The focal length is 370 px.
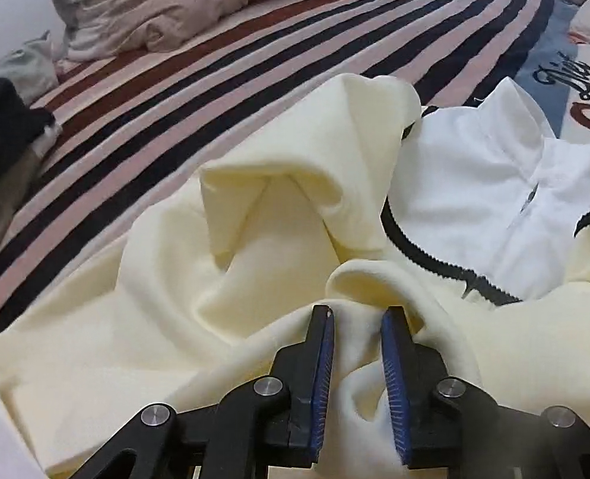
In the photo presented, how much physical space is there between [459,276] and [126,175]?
11.17 inches

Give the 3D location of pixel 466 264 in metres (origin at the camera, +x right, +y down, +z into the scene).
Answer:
(0.093, 0.014, 0.184)

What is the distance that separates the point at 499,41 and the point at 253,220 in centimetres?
48.9

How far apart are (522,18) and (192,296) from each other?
71.6 cm

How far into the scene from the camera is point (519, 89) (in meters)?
0.215

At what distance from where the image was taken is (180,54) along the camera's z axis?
0.516 m

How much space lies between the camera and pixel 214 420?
2.83 inches

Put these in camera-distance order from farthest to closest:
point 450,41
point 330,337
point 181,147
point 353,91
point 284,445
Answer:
point 450,41 → point 181,147 → point 353,91 → point 330,337 → point 284,445

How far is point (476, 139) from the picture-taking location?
22.5 cm

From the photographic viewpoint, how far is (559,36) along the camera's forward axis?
423 millimetres

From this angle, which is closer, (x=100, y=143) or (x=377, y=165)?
(x=377, y=165)

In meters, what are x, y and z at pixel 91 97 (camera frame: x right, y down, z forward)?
(-0.315, -0.206, 0.462)

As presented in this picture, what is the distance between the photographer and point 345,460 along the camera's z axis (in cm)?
9.2

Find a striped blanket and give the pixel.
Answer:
(300, 18)

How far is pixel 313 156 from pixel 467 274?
106 millimetres

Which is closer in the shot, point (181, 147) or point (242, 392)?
point (242, 392)

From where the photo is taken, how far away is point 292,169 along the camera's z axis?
14.1cm

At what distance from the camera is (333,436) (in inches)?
3.74
